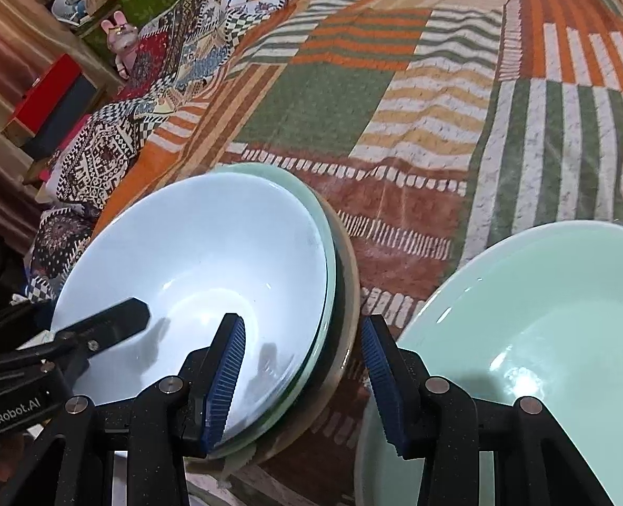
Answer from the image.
Would you say the surface at (118, 168) lies more than 92 centimetres from where the camera is?
a. Yes
b. No
b. No
Would you say the surface at (148, 164) lies more than 59 centimetres from where the camera is?
a. No
b. Yes
a. No
Would you say the surface at (527, 144) lies more than 12 centimetres from where the camera is?
a. Yes
b. No
a. Yes
